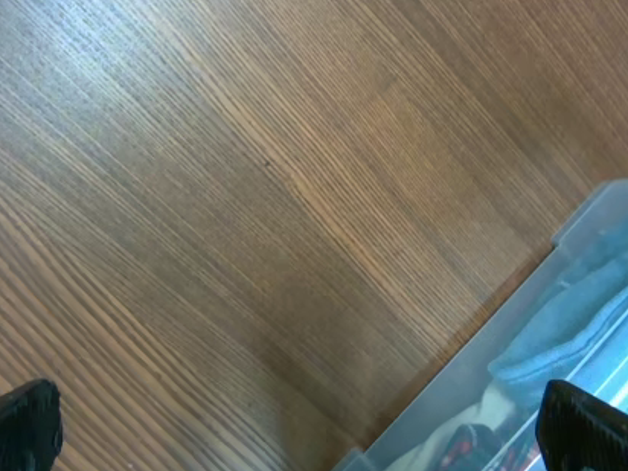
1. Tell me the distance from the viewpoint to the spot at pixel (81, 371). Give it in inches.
11.6 inches
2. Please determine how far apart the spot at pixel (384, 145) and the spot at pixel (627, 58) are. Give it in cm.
20.0 centimeters
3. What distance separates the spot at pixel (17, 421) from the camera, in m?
0.081 meters
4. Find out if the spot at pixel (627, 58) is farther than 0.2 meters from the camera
Yep
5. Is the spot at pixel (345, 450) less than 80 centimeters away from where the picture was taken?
Yep
